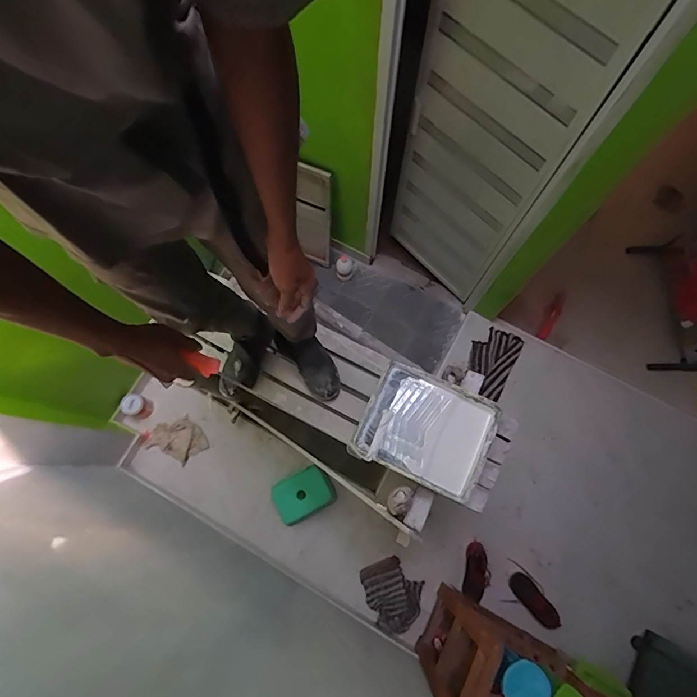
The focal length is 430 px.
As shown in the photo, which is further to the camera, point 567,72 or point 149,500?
point 149,500

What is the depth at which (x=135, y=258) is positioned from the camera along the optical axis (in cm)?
66.7

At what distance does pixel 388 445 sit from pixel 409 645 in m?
1.286

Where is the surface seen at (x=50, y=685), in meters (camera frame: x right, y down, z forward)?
(-0.486, 0.549, 0.704)

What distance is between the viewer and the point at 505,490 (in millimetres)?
2137

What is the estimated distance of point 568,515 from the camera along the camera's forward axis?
2.063 meters

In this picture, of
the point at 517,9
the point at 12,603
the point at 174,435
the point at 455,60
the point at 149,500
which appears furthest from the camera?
the point at 174,435

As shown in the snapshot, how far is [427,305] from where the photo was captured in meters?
2.567

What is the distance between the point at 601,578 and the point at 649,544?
26.4 centimetres

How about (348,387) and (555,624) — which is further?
(555,624)

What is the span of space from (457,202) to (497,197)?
0.231m

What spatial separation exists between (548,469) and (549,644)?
2.461 ft

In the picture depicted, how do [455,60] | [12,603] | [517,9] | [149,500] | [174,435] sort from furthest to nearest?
1. [174,435]
2. [149,500]
3. [455,60]
4. [517,9]
5. [12,603]

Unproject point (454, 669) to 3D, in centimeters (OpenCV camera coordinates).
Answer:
(37.5, 113.9, 153.2)

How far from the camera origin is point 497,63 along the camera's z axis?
51.85 inches

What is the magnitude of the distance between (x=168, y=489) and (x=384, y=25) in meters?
2.084

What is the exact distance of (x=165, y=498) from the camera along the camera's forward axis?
206.1cm

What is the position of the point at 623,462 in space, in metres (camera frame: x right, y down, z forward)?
(1.317, 0.546, 2.067)

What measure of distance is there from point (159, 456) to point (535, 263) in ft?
6.573

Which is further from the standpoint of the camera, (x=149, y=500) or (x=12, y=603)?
(x=149, y=500)

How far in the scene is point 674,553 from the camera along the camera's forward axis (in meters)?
1.929

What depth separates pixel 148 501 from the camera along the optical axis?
1.916 metres

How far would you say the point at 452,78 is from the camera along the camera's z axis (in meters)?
1.498
